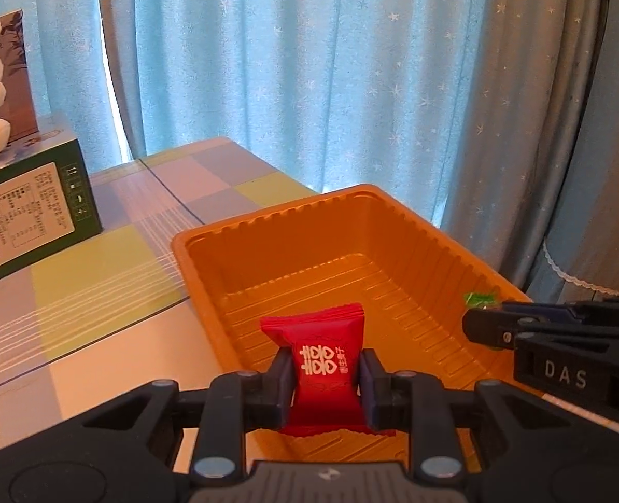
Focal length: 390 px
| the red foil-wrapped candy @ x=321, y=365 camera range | 140 millimeters |
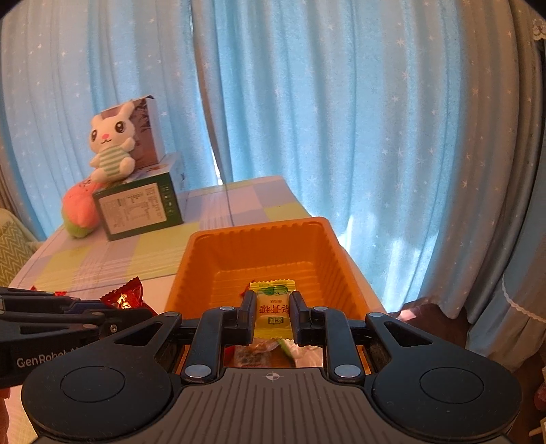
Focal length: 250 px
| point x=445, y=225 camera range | 881 millimeters |
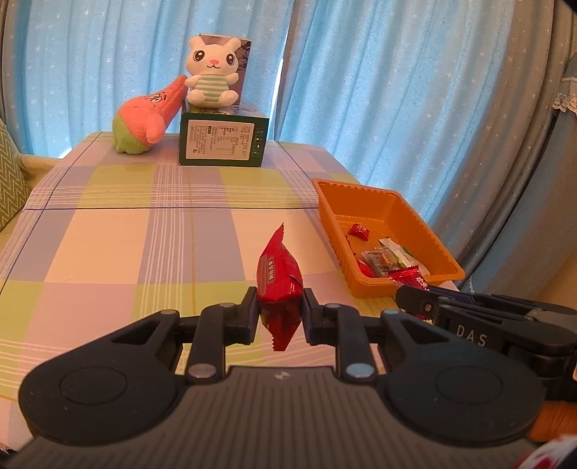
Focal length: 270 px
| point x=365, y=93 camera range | 853 millimeters |
